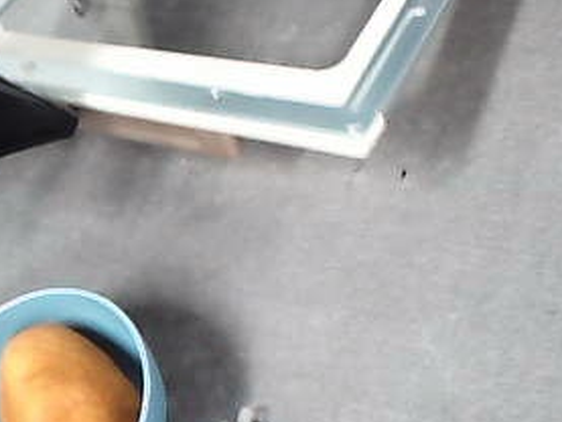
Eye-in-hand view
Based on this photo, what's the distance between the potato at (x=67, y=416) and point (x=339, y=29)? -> 264 millimetres
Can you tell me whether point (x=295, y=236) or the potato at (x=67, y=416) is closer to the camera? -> the potato at (x=67, y=416)
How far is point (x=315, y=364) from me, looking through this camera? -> 427 millimetres
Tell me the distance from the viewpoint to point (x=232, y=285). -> 465 millimetres
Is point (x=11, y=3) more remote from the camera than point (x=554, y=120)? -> yes
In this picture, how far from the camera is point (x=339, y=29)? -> 522 millimetres
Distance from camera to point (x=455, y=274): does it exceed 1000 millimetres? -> no
